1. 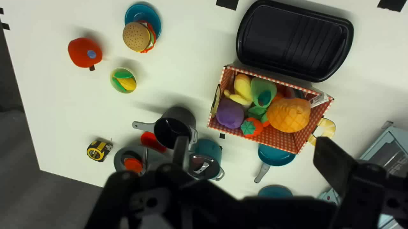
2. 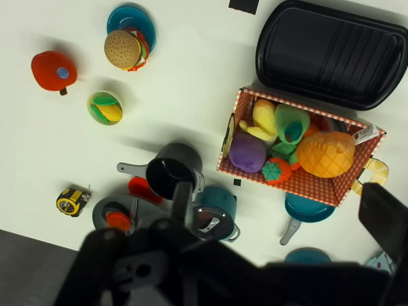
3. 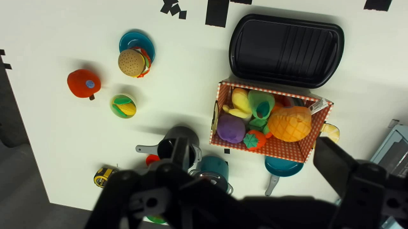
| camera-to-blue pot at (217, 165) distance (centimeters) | 71.8 |
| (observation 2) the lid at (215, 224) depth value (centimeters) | 71.3 |
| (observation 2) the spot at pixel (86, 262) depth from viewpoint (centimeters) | 9.6 |
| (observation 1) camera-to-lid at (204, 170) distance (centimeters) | 72.8 |
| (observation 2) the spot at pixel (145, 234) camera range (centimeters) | 11.5 |
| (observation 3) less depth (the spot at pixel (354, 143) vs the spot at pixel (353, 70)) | spot at pixel (353, 70) |
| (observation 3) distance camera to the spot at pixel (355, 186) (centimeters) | 9.4 |
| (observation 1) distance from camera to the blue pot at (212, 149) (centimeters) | 73.0 |
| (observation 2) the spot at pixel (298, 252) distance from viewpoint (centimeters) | 81.5 |
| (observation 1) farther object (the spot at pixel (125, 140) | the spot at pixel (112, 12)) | spot at pixel (125, 140) |
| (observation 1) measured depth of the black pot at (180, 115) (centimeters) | 66.6 |
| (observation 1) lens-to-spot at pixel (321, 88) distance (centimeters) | 61.1 |
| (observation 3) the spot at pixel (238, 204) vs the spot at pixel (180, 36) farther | spot at pixel (180, 36) |
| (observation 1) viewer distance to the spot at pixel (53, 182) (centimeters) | 148.5 |
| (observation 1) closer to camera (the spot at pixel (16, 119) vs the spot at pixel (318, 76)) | spot at pixel (318, 76) |
